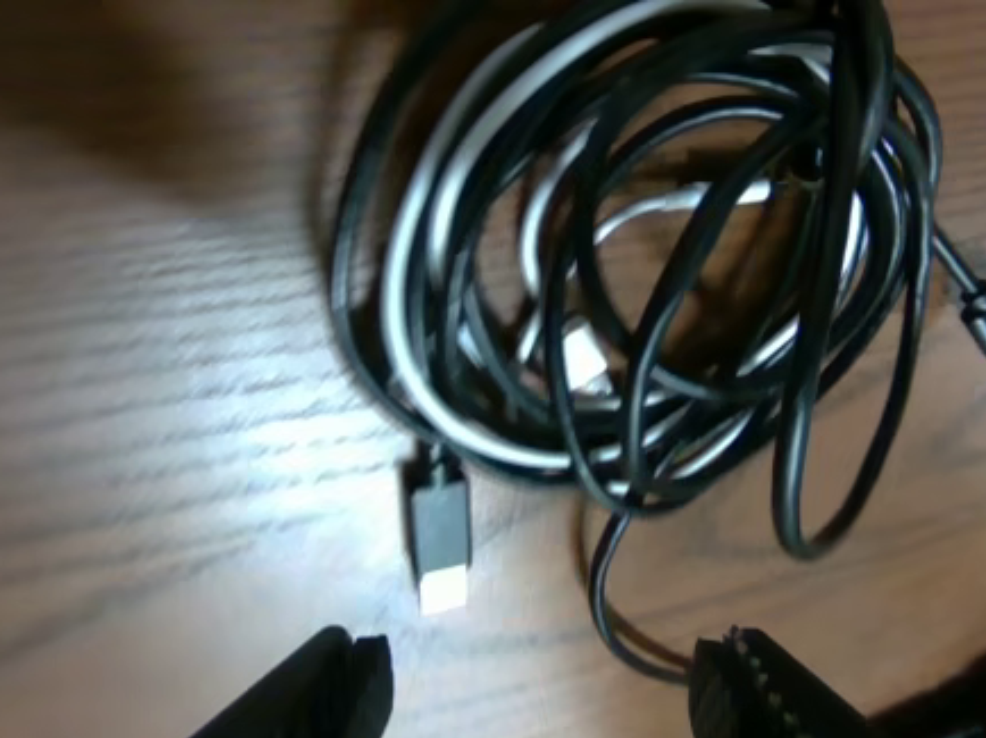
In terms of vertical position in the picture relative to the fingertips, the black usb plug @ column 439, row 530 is further up.
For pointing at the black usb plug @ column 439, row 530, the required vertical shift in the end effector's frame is down.
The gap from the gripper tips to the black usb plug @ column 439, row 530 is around 3.3 inches.
